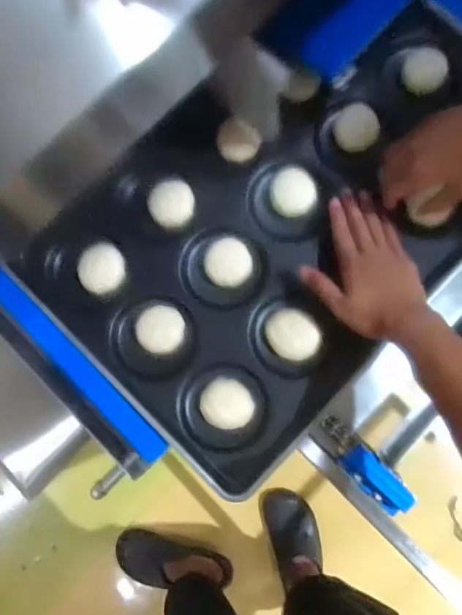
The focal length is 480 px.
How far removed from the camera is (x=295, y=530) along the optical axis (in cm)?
113.0

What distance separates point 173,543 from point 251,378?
33.50 inches

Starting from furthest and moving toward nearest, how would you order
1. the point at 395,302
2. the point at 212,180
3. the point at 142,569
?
the point at 142,569
the point at 212,180
the point at 395,302

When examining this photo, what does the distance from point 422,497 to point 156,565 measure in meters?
0.71

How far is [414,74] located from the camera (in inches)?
23.88

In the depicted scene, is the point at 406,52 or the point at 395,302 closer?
the point at 395,302

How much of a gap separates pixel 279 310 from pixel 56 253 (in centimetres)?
28.0

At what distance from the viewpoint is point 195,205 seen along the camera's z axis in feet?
1.94

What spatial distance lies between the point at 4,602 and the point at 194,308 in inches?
46.16

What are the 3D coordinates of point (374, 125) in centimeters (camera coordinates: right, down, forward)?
(17.8, -22.5, 59.1)

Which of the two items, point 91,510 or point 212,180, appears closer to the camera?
point 212,180

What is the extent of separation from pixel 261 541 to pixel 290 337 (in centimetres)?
81.2

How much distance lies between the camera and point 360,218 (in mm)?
547

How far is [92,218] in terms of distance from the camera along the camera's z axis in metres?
0.59

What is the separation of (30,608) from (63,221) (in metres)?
1.16

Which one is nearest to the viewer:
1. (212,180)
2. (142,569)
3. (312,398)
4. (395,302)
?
(395,302)

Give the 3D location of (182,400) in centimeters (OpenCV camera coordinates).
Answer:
(-5.6, 10.8, 55.4)

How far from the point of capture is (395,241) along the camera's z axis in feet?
1.74

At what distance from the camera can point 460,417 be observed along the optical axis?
380mm

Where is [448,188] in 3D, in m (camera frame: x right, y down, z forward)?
(0.237, -0.130, 0.520)

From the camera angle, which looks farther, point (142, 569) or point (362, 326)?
point (142, 569)

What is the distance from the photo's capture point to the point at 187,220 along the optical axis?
1.921ft

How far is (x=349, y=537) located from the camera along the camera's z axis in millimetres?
1156
